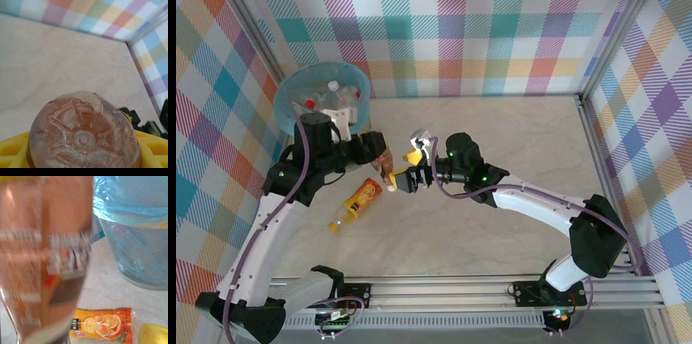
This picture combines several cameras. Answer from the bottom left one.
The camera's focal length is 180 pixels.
Need depth of the hanging bottle located at [38, 249] from the camera. Report lengths in millimeters. Format: JSON
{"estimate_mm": 73}
What's the lateral misalignment of the hanging bottle located at [38, 249] relative to the jaws? Report lengths in millimeters. Format: JSON Positive means right.
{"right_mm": -11}
